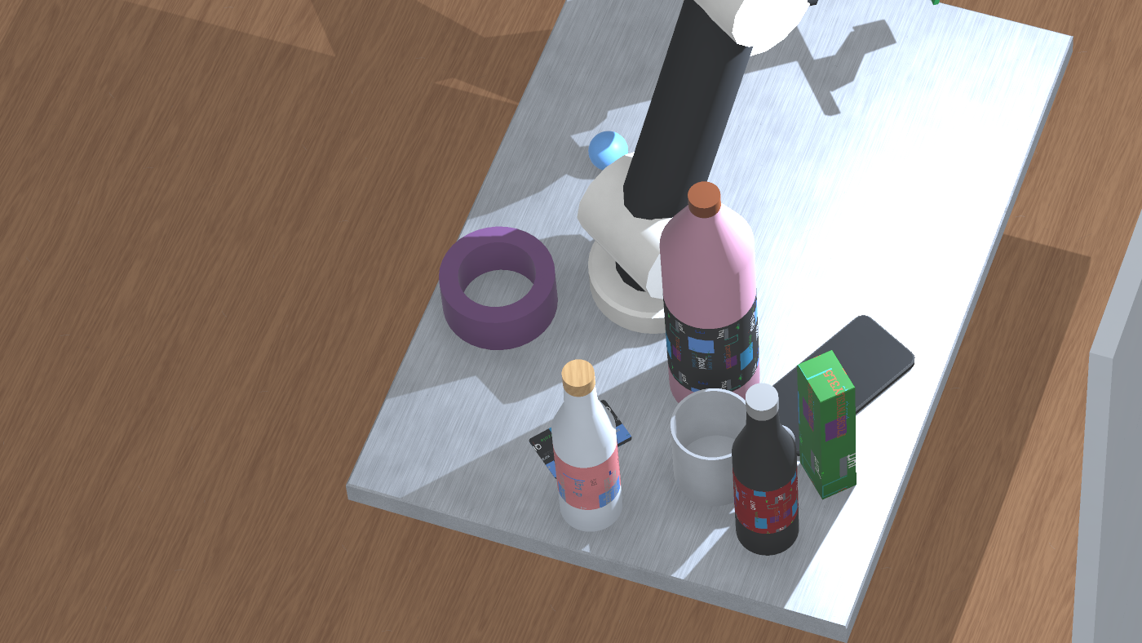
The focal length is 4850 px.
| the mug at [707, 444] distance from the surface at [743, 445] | 0.6 feet. |
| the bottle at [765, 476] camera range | 14.6 feet. |
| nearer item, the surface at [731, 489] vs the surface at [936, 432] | The surface at [731, 489]. |
